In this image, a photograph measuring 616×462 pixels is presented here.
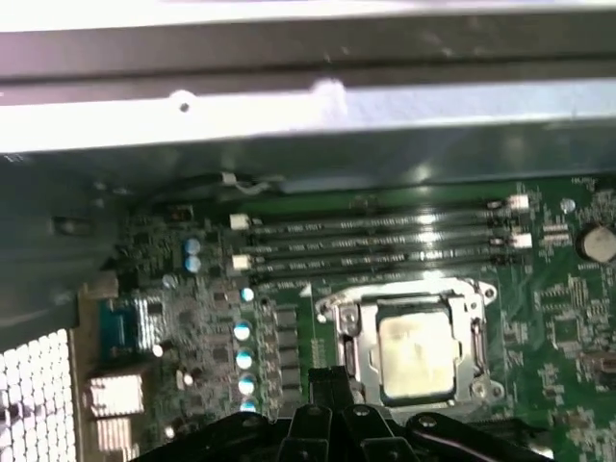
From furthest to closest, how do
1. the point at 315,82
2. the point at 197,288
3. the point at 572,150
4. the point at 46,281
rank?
the point at 197,288 > the point at 572,150 > the point at 46,281 > the point at 315,82

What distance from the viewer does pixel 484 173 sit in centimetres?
20.0

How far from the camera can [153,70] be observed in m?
0.060

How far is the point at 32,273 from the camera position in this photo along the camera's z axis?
0.113 metres

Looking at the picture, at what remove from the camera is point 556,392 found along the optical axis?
217 millimetres

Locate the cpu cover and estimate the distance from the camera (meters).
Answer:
(355, 324), 0.206 meters

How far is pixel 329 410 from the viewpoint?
0.359 ft

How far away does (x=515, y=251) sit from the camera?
0.203 meters

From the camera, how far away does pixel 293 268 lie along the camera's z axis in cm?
20.8

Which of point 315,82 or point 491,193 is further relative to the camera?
point 491,193

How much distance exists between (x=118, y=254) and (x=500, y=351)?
21.7cm

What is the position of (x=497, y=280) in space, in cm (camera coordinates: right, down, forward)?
(10.9, 2.6, 21.7)

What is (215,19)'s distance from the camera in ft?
0.197

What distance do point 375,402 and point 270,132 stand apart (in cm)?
18.3

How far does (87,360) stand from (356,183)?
0.506ft

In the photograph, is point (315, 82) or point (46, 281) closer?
point (315, 82)

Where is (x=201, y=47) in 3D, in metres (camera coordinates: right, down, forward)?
(-0.017, -0.030, 0.060)
